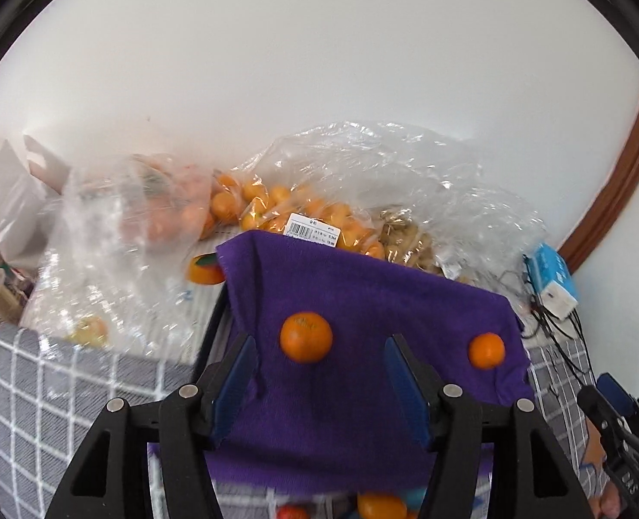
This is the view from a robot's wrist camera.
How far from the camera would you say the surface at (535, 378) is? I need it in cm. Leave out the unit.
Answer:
23.8
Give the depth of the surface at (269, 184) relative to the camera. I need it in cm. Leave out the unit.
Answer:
27.8
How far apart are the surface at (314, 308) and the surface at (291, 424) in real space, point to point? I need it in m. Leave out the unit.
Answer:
0.108
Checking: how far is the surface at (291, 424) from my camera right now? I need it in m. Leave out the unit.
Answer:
0.167
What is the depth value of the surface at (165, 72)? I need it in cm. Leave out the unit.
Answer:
22.7
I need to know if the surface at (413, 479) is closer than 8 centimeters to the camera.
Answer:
No
